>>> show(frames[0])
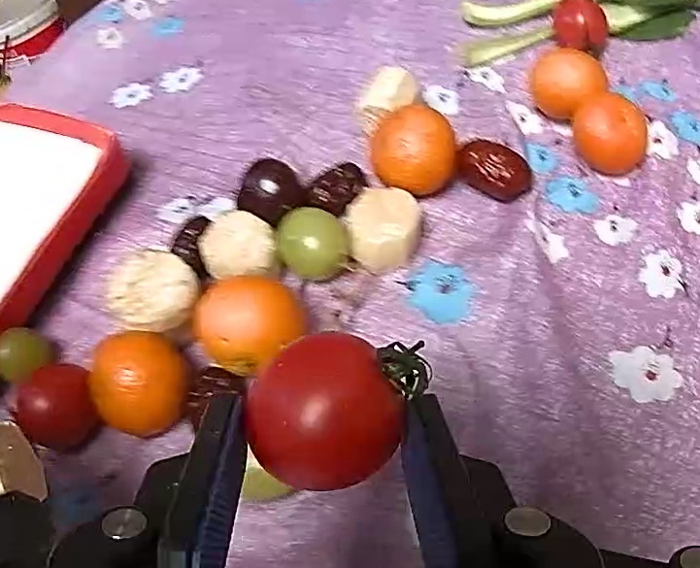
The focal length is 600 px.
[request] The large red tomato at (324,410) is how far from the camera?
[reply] 107 mm
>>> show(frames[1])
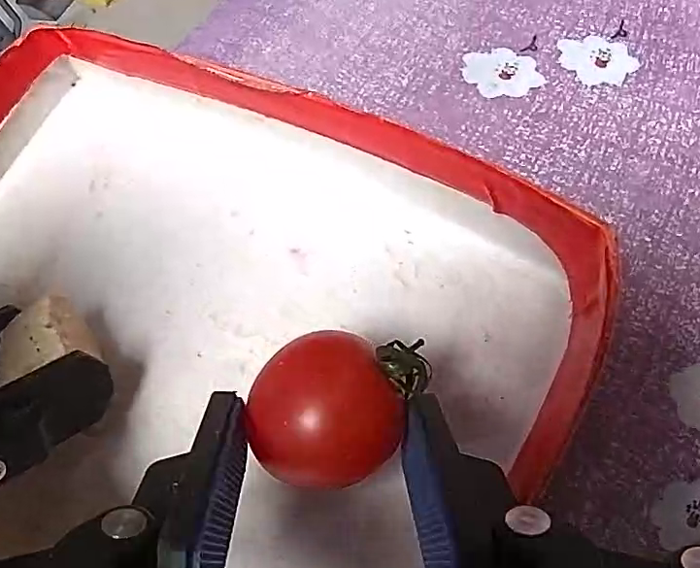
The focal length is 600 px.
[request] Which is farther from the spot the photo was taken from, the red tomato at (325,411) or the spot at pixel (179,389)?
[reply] the spot at pixel (179,389)
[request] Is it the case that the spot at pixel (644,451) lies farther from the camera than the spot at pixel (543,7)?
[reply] no
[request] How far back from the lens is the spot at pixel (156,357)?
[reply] 152 mm
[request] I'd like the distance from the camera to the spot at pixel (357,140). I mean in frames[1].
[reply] 144 mm
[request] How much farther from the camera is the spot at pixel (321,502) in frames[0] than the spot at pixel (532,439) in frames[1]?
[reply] 64 mm
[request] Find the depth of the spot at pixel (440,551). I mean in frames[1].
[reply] 83 mm
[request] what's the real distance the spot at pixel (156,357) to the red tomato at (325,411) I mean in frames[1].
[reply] 65 mm
